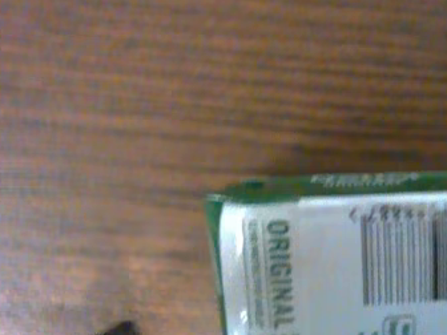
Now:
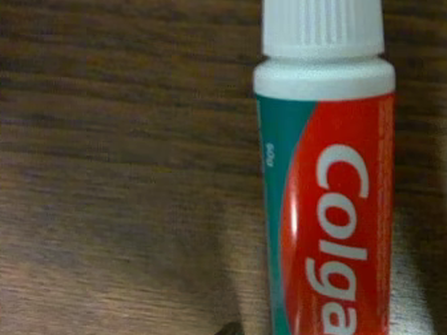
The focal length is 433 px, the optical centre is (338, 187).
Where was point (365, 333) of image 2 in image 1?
moved
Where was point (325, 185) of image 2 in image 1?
out of view
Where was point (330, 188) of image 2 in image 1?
out of view
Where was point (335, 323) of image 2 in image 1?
out of view
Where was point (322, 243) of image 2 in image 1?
out of view
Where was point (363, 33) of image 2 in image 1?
out of view
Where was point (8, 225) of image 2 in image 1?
out of view
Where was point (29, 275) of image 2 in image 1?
out of view
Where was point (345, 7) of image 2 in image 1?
out of view
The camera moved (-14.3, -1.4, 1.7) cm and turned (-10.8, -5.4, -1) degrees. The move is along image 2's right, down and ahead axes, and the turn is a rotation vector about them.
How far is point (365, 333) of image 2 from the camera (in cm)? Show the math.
Match in image 1: it moved, so can't triangulate
Estimated depth ≈ 7.6 cm
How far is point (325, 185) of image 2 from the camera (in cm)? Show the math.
Match in image 1: out of view, so can't triangulate
Estimated depth ≈ 6.8 cm
